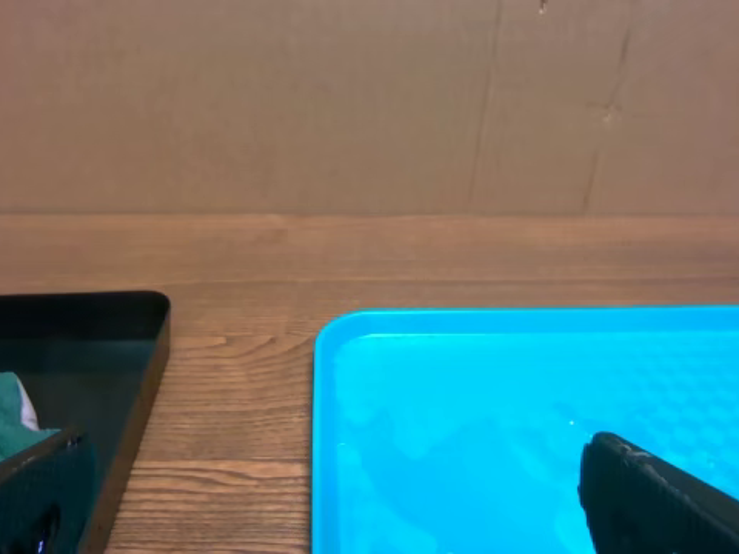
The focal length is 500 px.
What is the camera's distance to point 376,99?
0.539 metres

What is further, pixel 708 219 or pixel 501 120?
pixel 708 219

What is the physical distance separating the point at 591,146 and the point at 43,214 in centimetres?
65.7

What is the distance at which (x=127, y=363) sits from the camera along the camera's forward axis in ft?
1.169

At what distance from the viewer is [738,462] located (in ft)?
1.019

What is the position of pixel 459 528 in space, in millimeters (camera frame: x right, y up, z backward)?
(47, -131, -262)

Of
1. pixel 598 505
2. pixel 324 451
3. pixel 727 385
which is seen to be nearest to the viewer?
pixel 598 505

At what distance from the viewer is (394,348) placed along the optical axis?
39.1 centimetres

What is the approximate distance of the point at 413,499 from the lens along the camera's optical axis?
0.906ft

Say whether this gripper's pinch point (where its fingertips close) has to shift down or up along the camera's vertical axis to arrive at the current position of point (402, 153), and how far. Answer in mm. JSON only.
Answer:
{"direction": "up", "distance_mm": 174}

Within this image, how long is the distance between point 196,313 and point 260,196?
0.209m

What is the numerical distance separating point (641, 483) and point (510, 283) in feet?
1.378

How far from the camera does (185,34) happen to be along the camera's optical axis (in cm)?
49.8

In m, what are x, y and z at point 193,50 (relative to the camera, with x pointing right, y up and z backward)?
(-0.183, 0.235, -0.506)

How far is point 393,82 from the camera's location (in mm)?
531

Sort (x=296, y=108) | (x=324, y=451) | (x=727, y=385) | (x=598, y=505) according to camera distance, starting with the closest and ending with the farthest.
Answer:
(x=598, y=505)
(x=324, y=451)
(x=727, y=385)
(x=296, y=108)

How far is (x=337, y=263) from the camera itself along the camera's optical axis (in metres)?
0.514

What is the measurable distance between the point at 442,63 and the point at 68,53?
39.1 centimetres

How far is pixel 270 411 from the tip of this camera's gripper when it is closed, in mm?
249

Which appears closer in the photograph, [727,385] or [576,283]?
[727,385]

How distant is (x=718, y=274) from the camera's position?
0.523m

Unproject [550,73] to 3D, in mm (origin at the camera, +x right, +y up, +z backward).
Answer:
(189, 214, -535)

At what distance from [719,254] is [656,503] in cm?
59.2

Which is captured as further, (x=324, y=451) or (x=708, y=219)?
(x=708, y=219)

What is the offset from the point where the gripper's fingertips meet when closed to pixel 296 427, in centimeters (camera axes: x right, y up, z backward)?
(-4.0, -6.2, -22.4)

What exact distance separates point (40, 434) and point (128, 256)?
27.6cm

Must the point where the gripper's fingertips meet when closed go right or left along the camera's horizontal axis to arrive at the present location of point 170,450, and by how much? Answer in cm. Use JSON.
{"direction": "left", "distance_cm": 11.5}
